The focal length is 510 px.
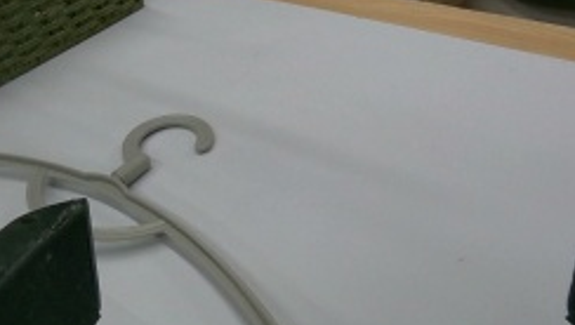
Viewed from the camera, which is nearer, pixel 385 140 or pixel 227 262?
pixel 227 262

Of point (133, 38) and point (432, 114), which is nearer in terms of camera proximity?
point (432, 114)

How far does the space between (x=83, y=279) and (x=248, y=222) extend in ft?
0.726

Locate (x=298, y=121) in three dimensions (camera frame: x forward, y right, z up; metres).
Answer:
(0.374, 0.008, 0.030)

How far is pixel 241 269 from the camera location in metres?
0.278

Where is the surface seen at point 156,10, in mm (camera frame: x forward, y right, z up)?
(551, -139, 161)

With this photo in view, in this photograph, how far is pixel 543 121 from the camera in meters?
0.346

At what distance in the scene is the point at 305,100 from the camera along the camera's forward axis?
394mm

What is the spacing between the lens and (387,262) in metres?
0.271

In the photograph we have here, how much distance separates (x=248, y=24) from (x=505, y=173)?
0.953 feet

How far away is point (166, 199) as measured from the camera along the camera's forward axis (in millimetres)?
327

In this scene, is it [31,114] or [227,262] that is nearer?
[227,262]

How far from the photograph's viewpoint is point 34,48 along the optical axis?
47.6 cm

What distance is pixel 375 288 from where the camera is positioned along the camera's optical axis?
25.9cm

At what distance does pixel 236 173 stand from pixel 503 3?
5.624 feet

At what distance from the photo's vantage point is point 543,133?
0.336 metres

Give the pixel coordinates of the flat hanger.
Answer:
(163,222)

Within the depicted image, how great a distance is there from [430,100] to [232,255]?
0.190 metres
